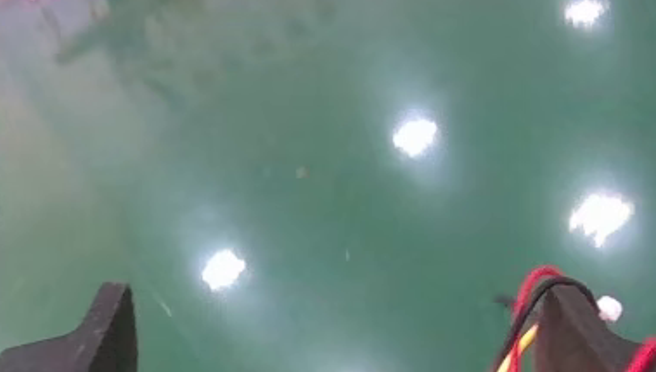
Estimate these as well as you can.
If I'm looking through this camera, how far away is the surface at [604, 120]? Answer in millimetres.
2300 mm
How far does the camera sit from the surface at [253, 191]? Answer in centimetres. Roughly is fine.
264 cm
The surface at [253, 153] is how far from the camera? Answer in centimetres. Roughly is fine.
282 cm
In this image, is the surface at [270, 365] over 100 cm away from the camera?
Yes
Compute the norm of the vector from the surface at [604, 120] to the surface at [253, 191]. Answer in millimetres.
1147 mm
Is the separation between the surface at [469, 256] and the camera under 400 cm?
Yes
